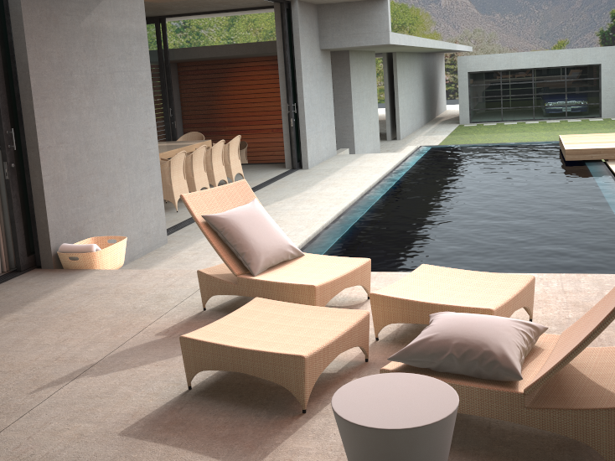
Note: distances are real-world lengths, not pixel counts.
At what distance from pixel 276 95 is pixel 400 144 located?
6.00 m

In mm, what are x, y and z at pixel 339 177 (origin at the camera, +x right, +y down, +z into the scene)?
(579, -956, 13219)

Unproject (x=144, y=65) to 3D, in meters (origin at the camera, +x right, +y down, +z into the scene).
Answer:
(-1.85, -1.87, 8.33)

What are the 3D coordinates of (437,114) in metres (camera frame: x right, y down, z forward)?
(6.38, -5.68, 35.81)

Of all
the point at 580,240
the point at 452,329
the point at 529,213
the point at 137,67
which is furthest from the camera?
the point at 529,213

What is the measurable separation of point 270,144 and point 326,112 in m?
3.84

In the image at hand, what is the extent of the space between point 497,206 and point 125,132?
4847mm

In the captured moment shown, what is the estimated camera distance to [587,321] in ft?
10.9

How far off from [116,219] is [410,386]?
5515 millimetres

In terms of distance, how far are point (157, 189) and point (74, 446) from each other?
5426mm

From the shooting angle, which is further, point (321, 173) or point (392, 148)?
point (392, 148)

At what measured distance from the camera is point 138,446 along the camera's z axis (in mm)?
3431

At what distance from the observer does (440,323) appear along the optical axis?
11.2 feet

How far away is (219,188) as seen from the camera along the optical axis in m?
5.50

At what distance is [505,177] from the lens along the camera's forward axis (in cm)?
1201

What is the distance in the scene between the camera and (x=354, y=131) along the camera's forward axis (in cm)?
1847

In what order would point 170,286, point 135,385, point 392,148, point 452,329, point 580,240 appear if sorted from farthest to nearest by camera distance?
1. point 392,148
2. point 580,240
3. point 170,286
4. point 135,385
5. point 452,329

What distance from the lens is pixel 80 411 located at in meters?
3.83

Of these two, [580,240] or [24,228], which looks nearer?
[24,228]

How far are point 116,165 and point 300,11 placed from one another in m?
7.45

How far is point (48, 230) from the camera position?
672 centimetres

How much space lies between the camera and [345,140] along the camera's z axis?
18493mm

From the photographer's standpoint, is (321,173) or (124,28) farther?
(321,173)
